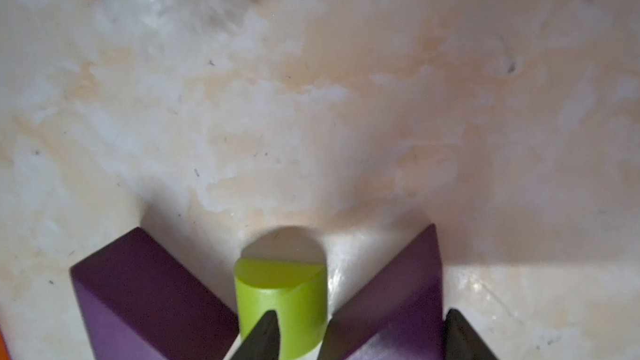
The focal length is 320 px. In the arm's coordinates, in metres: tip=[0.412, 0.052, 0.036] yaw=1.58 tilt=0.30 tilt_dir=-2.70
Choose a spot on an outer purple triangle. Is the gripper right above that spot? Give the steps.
Outer purple triangle: at (389, 340)
Spot straight below the gripper: (356, 328)
Error right in the image ~ 0.010 m
Error up in the image ~ 0.002 m
Image right, in the arm's axes = (cos(yaw), sin(yaw)) = (cos(1.58), sin(1.58)) = (-0.009, 1.000)
Image up, in the arm's axes = (-sin(yaw), cos(yaw)) = (-1.000, -0.009)
Move = error right * image right + error up * image up = 0.010 * (-0.009, 1.000) + 0.002 * (-1.000, -0.009) = (-0.002, 0.010) m
Target = tip + move = (0.412, 0.052) + (-0.002, 0.010) = (0.410, 0.062) m
Distance to move = sqrt((-0.002)**2 + 0.010**2) = 0.010 m
Lined up (within 0.02 m)? 0.010 < 0.02, so yes
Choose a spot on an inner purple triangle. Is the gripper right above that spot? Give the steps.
Inner purple triangle: at (146, 315)
Spot straight below the gripper: (356, 328)
Error right in the image ~ -0.075 m
Error up in the image ~ -0.005 m (as if seen from straight overhead; perspective puts the point's pixel above the landing spot)
Image right, in the arm's axes = (cos(yaw), sin(yaw)) = (cos(1.58), sin(1.58)) = (-0.009, 1.000)
Image up, in the arm's axes = (-sin(yaw), cos(yaw)) = (-1.000, -0.009)
Move = error right * image right + error up * image up = -0.075 * (-0.009, 1.000) + (-0.005) * (-1.000, -0.009) = (0.006, -0.075) m
Target = tip + move = (0.412, 0.052) + (0.006, -0.075) = (0.418, -0.023) m
Distance to move = sqrt(0.006**2 + (-0.075)**2) = 0.075 m
Lined up (within 0.02 m)? 0.075 >= 0.02, so no
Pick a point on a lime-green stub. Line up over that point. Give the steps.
Lime-green stub: at (281, 305)
Spot straight below the gripper: (356, 328)
Error right in the image ~ -0.027 m
Error up in the image ~ 0.000 m
Image right, in the arm's axes = (cos(yaw), sin(yaw)) = (cos(1.58), sin(1.58)) = (-0.009, 1.000)
Image up, in the arm's axes = (-sin(yaw), cos(yaw)) = (-1.000, -0.009)
Move = error right * image right + error up * image up = -0.027 * (-0.009, 1.000) + 0.000 * (-1.000, -0.009) = (0.000, -0.027) m
Target = tip + move = (0.412, 0.052) + (0.000, -0.027) = (0.412, 0.025) m
Distance to move = sqrt(0.000**2 + (-0.027)**2) = 0.027 m
Lined up before the move (within 0.02 m)? 0.027 >= 0.02, so no
